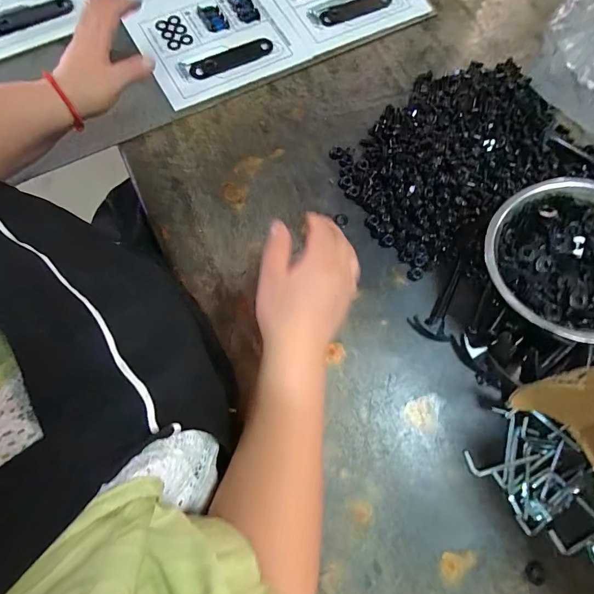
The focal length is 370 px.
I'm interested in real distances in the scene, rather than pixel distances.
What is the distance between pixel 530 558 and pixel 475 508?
7.1 cm

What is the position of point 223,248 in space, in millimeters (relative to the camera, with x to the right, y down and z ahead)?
(-93, -61, 472)

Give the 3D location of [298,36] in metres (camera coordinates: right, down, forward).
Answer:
(0.002, -0.396, 0.573)

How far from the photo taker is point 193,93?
0.533 meters

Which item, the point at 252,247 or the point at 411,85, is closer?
the point at 252,247

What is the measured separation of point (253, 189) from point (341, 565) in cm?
44.9

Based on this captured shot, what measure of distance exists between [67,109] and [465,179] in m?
0.480

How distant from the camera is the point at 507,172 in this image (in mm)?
513

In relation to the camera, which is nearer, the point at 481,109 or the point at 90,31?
the point at 90,31

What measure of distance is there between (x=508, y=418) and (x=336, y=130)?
0.439m

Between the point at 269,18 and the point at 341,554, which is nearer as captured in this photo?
the point at 341,554

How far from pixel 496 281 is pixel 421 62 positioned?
1.276 ft

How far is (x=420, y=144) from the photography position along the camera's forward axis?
1.631 ft

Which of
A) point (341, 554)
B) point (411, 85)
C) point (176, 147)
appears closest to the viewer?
point (341, 554)

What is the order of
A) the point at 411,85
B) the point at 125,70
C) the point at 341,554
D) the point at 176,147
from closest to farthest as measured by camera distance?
the point at 341,554 < the point at 125,70 < the point at 176,147 < the point at 411,85

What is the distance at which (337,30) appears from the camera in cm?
58.4

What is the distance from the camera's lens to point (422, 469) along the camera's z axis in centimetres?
41.3

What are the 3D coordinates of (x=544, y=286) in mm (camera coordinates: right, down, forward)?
(284, -11, 432)

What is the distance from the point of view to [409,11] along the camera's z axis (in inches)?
24.10

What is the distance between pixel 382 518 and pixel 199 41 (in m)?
0.684

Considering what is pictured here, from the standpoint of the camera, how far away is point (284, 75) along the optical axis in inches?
22.00

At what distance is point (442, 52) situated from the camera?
1.939 ft

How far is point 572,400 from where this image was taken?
360 mm
